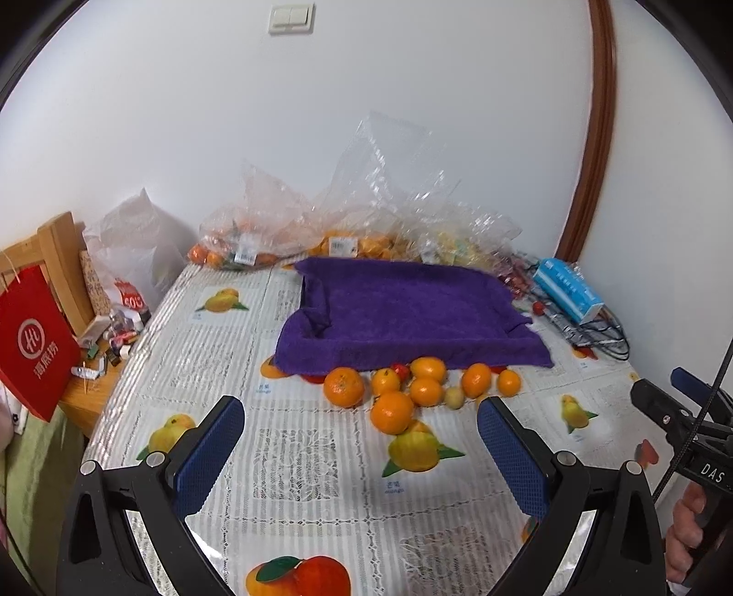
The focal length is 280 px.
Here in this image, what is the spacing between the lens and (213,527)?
0.16 metres

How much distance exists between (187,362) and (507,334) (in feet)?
1.52

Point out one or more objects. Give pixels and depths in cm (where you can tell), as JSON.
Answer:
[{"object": "table", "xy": [183, 347], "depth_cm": 31.8}, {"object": "purple towel", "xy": [407, 312], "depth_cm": 42.7}, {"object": "loose fruits", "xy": [423, 389], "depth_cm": 28.8}, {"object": "biggest orange", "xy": [391, 411], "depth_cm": 25.0}, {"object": "red paper bag", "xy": [31, 340]}]

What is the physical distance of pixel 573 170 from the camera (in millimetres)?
545

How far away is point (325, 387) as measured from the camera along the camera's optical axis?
0.28 m

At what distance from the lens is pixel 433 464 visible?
0.24 meters

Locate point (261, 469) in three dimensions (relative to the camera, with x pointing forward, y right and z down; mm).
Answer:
(218, -91, 136)

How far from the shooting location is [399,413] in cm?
25.1

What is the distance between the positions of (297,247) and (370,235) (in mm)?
159

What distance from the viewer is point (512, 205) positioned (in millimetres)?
615

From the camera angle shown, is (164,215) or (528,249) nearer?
(164,215)

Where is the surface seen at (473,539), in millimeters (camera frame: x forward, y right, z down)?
(178, 99, 196)

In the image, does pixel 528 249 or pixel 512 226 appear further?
pixel 528 249

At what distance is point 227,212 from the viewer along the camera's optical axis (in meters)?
0.42

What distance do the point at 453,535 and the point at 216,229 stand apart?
0.54m

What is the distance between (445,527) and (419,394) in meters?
0.14

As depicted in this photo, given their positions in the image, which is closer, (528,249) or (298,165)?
(298,165)

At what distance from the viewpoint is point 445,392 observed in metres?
0.30
